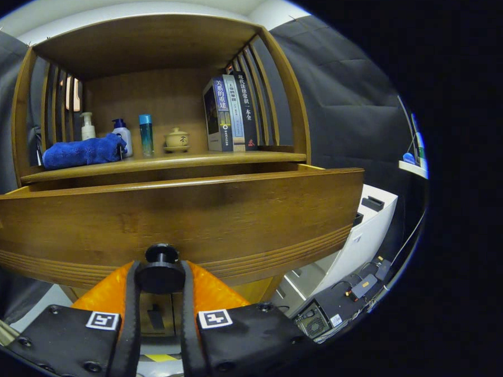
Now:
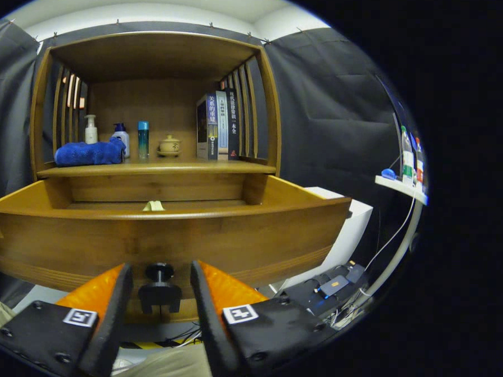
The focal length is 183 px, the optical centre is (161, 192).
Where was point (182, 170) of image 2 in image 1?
[191, 163]
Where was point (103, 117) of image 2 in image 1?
[102, 114]
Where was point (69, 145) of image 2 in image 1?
[57, 145]
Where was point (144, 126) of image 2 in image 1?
[146, 120]
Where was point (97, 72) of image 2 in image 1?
[90, 68]
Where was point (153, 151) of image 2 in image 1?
[159, 147]
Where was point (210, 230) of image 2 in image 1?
moved
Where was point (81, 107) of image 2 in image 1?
[75, 106]
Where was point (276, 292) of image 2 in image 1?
[304, 298]
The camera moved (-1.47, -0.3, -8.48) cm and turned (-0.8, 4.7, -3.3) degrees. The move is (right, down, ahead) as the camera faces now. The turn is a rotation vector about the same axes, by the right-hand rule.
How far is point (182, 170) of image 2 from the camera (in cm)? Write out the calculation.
Match in image 1: (191, 163)
Lens distortion: small
Without the rotation = (191, 163) rotated by (0.8, -4.7, 3.3) degrees = (177, 162)
Disparity in y = 162 - 170 = -8 px, too small to triangulate
Depth ≈ 35.7 cm
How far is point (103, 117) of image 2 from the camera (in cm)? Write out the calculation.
Match in image 1: (102, 114)
Lens distortion: too large to triangulate
Depth ≈ 64.9 cm
